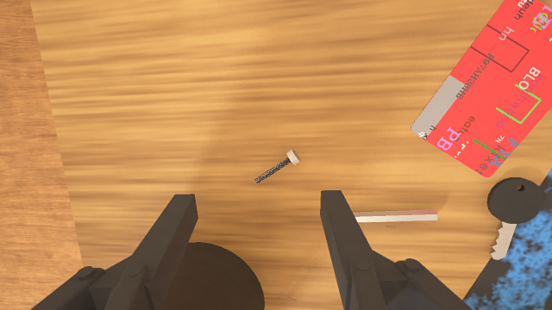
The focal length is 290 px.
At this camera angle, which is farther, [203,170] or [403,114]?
[203,170]

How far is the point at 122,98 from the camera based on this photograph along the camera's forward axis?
19.3 cm

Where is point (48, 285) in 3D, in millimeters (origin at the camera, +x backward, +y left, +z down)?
(-1308, 1011, 581)

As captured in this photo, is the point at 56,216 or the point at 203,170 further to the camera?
the point at 56,216

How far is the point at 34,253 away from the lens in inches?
50.50

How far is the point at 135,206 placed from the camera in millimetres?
208

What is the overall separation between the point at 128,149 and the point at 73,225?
129.7 cm

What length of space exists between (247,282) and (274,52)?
14.6cm

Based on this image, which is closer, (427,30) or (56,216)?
(427,30)

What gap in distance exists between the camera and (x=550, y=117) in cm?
15.9

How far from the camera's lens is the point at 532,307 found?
0.181 meters

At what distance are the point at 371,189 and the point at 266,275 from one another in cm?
9.3

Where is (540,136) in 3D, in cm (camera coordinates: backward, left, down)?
(-16.2, -14.5, -1.0)

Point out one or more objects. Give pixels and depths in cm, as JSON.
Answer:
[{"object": "card", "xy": [494, 89], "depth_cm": 16.0}, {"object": "key", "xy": [512, 209], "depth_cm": 16.8}, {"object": "bolt", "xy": [279, 166], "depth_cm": 18.0}]

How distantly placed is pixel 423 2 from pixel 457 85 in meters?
0.049

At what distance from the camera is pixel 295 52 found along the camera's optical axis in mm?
171

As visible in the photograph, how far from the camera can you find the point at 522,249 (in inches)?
6.89

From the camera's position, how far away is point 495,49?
15.6 centimetres
